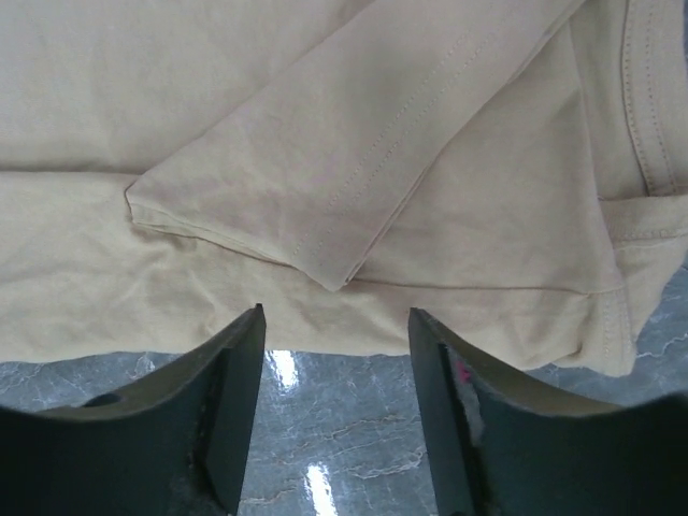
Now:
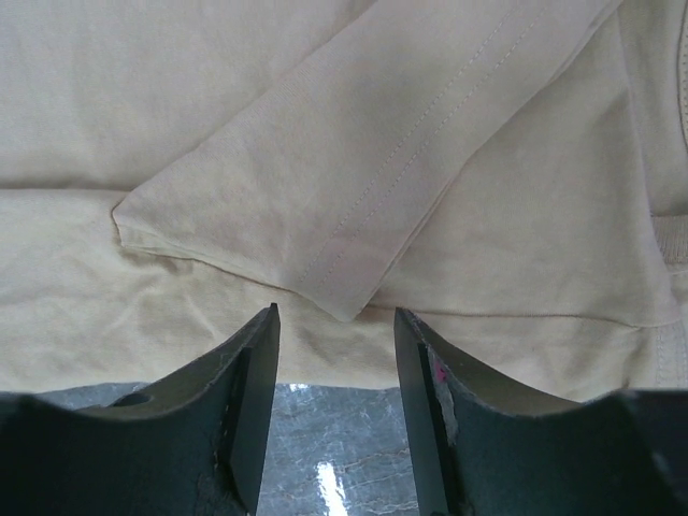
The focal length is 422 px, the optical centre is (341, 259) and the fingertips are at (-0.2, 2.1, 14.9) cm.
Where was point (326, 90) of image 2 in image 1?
[318, 86]
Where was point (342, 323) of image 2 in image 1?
[331, 292]
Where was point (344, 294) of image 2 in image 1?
[332, 265]
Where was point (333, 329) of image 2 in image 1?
[323, 299]
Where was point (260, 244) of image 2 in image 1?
[259, 222]
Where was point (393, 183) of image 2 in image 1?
[377, 168]
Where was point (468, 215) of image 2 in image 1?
[442, 198]
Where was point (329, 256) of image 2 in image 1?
[319, 232]
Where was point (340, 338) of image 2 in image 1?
[329, 307]
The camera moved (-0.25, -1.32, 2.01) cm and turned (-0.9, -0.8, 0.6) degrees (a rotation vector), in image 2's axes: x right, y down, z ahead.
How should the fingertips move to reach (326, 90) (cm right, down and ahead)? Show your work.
Same point in image 1: (318, 86)
Lens distortion: small, but the parallax is too slight for a reliable depth
Estimated depth ≈ 15.6 cm
Right of the camera = (x − centre x) × depth ÷ focal length = (326 − 341) × 15.6 ÷ 422 = -0.6 cm
Down from the camera = (y − centre y) × depth ÷ focal length = (90 − 259) × 15.6 ÷ 422 = -6.2 cm
Offset = (right, down, depth) − fingertips = (-0.6, -6.2, 15.6) − (-0.2, 2.1, 14.9) = (-0.4, -8.3, 0.7) cm
Between the fingers? no
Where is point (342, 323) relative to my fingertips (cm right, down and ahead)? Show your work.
Same point in image 1: (331, 292)
Lens distortion: small
With the camera's turn undone = (331, 292) rotated by (0.9, 0.8, -0.6) degrees = (337, 285)
Shift in y = 285 − 323 = -38 px
Pixels from centre = 285 − 259 = 26 px
Depth = (focal length × move down − pixels from centre × move ahead) ÷ shift = (422 × (-1.32) − 26 × 2.01) ÷ (-38) = (-557.04 − 52.26) ÷ (-38) = -609.3 ÷ (-38) = 16.0 cm
Right of the camera = (x − centre x) × depth ÷ focal length = (342 − 341) × 16.0 ÷ 422 = 0.0 cm
Down from the camera = (y − centre y) × depth ÷ focal length = (323 − 259) × 16.0 ÷ 422 = 2.4 cm
Offset = (right, down, depth) − fingertips = (0.0, 2.4, 16.0) − (-0.2, 2.1, 14.9) = (0.2, 0.3, 1.1) cm
Between the fingers? maybe
